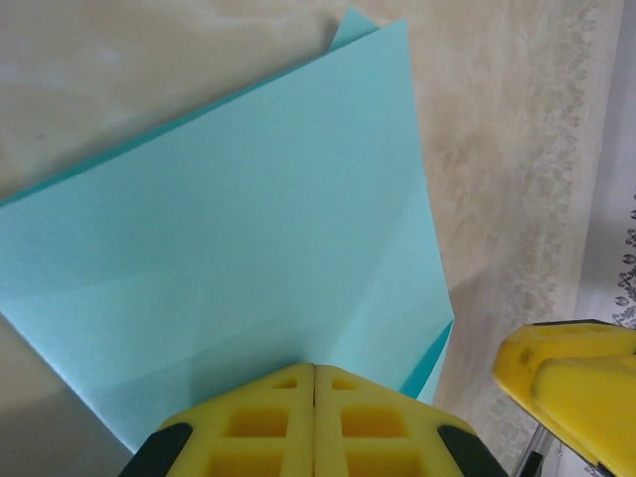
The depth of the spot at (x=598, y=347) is 15.6 centimetres.
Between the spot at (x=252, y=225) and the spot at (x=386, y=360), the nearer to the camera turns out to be the spot at (x=252, y=225).
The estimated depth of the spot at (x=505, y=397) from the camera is 28.3 centimetres.
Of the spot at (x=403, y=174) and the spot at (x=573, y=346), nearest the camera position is the spot at (x=403, y=174).
